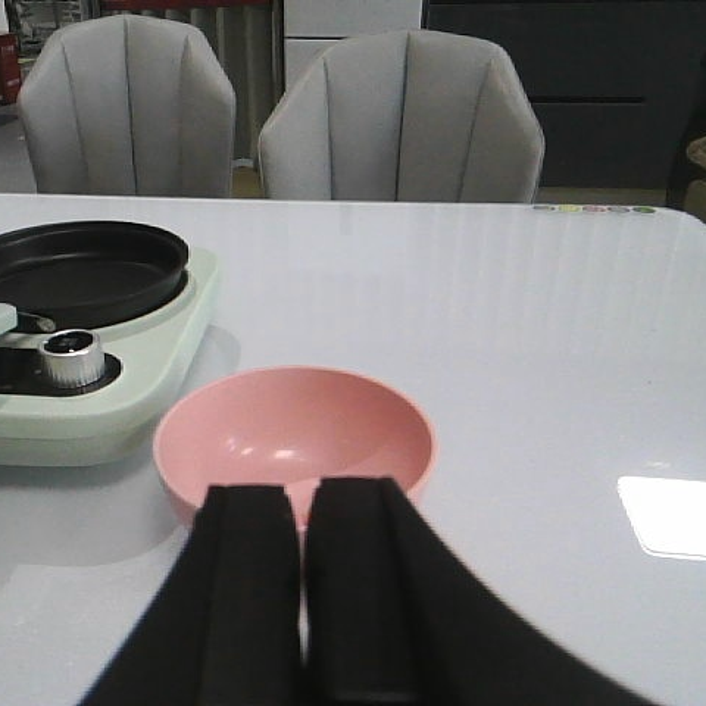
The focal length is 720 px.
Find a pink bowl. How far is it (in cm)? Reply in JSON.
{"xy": [290, 427], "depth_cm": 39.7}
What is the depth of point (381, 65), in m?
1.28
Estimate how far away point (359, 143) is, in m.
1.30
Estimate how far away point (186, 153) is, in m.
1.73
